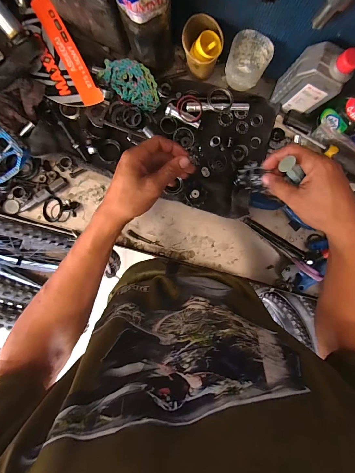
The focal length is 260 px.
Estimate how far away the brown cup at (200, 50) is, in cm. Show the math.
Edge pixels: (202, 13), (202, 79)
Physical size ≈ 12.0 cm
Apparent size = 79 - 13 = 66 px
Depth = focal length × physical size / apparent size = 260 × 12.0 / 66 = 47.3 cm
